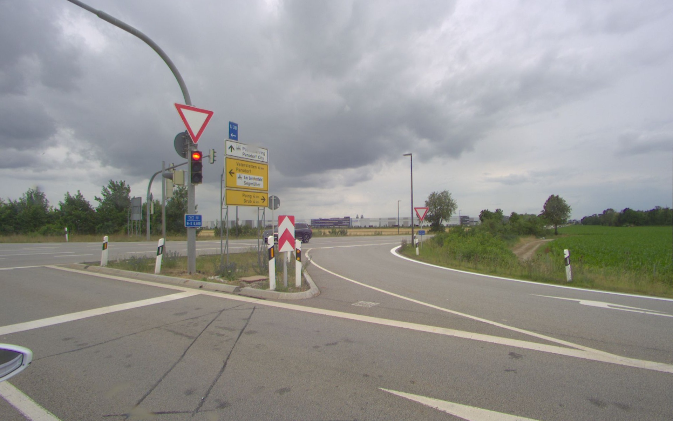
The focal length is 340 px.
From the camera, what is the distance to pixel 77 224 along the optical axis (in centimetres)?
3816

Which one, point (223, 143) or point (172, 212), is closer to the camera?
point (223, 143)

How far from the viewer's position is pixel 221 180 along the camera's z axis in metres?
12.5

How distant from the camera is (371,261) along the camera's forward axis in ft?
53.1

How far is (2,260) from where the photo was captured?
12.9 meters

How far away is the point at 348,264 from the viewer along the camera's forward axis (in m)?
14.0

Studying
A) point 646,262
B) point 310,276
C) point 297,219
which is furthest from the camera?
point 646,262

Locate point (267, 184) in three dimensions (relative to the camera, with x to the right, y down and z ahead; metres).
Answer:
(-2.79, -1.27, 13.86)

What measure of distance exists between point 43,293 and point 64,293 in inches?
18.3

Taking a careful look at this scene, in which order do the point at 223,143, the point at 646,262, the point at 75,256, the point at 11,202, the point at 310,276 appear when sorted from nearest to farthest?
1. the point at 310,276
2. the point at 223,143
3. the point at 75,256
4. the point at 646,262
5. the point at 11,202

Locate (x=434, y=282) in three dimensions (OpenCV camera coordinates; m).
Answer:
(2.72, 1.74, 9.53)

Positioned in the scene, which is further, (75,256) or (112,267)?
(75,256)

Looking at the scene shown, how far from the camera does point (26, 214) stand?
1439 inches

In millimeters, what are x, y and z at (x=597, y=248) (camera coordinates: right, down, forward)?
(25269, 2983, 33384)

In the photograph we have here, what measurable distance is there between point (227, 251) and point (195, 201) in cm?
2394

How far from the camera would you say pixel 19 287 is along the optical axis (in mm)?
7895

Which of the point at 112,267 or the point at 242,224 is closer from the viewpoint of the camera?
the point at 112,267

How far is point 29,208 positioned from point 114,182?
8.56 metres

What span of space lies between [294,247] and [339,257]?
9.72 meters

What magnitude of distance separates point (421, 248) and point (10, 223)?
41999 mm

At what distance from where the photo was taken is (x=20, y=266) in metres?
11.4

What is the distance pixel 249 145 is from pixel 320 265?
519 cm

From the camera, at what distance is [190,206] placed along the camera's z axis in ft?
133
